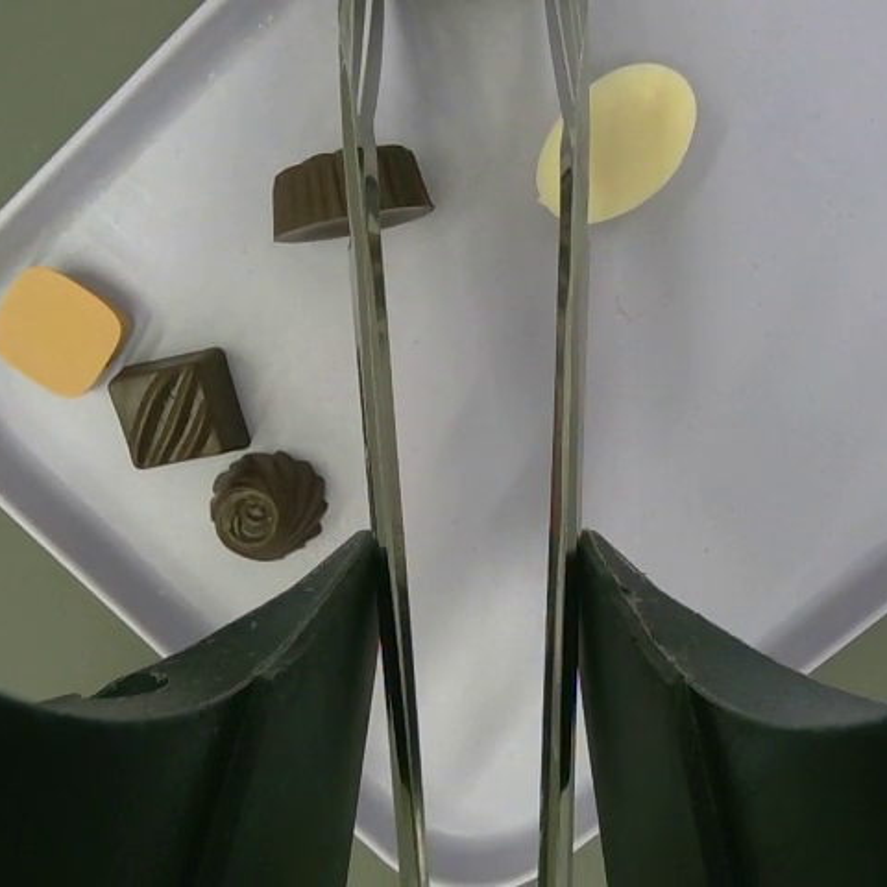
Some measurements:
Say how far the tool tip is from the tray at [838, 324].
~11.3 cm
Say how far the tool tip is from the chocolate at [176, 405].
~8.3 cm
